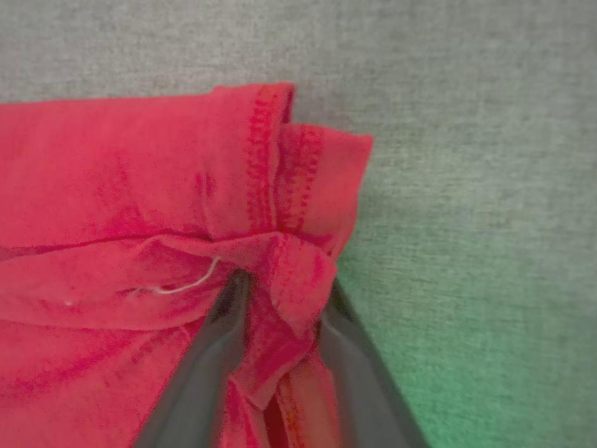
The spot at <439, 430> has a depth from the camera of 9 cm.
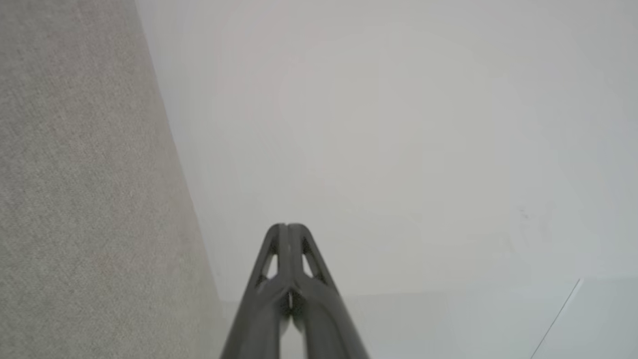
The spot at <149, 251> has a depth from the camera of 30 cm.
